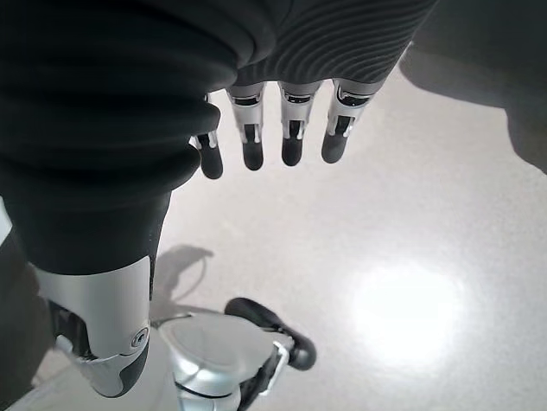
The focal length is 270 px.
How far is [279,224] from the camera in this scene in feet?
2.019

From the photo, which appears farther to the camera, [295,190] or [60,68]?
[295,190]

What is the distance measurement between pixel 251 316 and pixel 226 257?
14.3 centimetres

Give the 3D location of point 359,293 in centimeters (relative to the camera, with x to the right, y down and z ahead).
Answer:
(18.1, 18.5, 54.9)

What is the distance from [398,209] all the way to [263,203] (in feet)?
1.006

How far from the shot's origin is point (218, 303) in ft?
1.891

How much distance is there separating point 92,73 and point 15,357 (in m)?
0.844

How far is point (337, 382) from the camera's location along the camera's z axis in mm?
504

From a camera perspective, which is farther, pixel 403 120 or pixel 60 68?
pixel 403 120

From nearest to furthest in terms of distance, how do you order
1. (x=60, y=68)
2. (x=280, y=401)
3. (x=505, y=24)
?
1. (x=60, y=68)
2. (x=280, y=401)
3. (x=505, y=24)

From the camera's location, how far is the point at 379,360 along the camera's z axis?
0.507 m

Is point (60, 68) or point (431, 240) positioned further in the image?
point (431, 240)

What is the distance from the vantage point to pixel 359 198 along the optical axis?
2.011 ft

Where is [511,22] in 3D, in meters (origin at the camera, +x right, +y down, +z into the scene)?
(0.648, -0.498, 0.715)

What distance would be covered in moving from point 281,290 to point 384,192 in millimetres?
324

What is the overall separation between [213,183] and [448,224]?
0.546 meters

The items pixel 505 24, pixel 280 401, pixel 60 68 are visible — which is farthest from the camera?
pixel 505 24

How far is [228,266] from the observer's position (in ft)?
1.963

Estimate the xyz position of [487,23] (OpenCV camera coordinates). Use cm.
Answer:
(58.8, -49.8, 72.3)

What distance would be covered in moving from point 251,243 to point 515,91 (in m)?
0.750

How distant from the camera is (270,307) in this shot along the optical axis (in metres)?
0.560

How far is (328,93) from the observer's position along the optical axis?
712 mm

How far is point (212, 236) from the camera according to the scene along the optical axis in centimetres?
62.5
